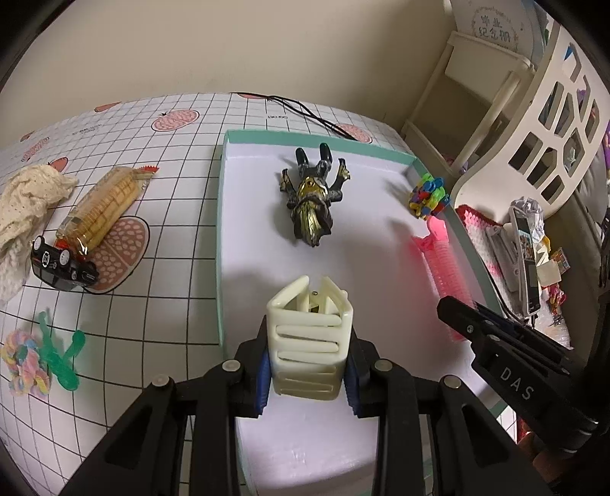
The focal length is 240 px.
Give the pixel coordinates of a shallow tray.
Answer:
(223, 244)

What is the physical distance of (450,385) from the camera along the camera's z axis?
0.201 feet

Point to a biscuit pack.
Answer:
(99, 206)

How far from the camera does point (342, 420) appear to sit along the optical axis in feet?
0.376

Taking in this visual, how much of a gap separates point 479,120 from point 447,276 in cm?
59.6

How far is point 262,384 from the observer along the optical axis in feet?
0.244

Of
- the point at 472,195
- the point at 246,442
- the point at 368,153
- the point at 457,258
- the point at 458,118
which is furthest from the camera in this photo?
the point at 458,118

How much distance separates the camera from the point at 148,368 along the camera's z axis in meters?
0.103

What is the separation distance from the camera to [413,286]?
0.583 feet

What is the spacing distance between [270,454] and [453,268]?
0.603 ft

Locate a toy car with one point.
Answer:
[63,265]

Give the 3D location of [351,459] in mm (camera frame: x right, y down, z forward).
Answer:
(28, 118, 101)

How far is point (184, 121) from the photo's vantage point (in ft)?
0.774

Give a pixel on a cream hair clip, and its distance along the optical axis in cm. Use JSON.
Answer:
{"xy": [309, 336], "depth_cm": 8.5}

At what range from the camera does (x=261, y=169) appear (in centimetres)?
20.5

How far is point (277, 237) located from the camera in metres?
0.169

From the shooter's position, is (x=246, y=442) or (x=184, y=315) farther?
(x=184, y=315)

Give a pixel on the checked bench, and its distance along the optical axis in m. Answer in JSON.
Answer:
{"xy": [172, 267], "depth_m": 0.140}

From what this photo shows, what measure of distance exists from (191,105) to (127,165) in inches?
6.37

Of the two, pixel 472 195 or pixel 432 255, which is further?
pixel 472 195

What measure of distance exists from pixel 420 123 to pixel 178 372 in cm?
61.3

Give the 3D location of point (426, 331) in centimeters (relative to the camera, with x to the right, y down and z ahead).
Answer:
(9.6, 5.3, 15.9)
